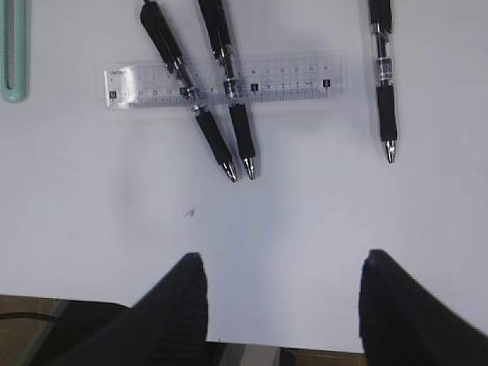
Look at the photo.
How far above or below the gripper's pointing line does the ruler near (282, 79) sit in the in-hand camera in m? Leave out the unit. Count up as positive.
+0.008
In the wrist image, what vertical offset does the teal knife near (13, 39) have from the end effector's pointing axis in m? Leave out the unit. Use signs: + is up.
+0.031
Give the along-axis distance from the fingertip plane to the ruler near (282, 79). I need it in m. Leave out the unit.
0.203
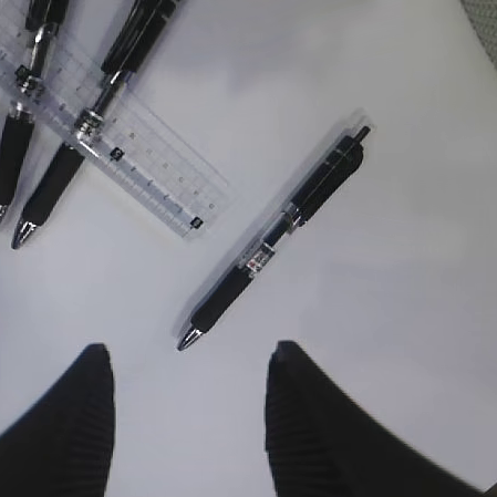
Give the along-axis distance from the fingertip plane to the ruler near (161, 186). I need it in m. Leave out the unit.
0.148
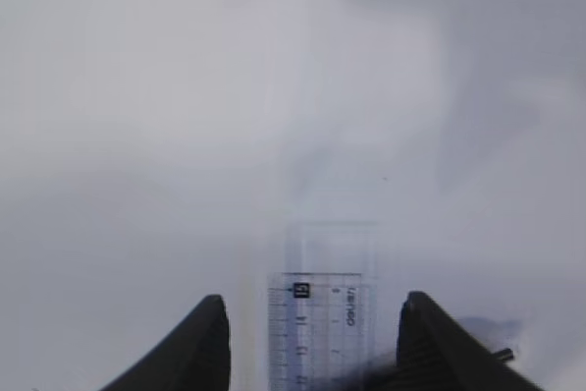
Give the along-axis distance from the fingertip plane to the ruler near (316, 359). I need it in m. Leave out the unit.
0.028
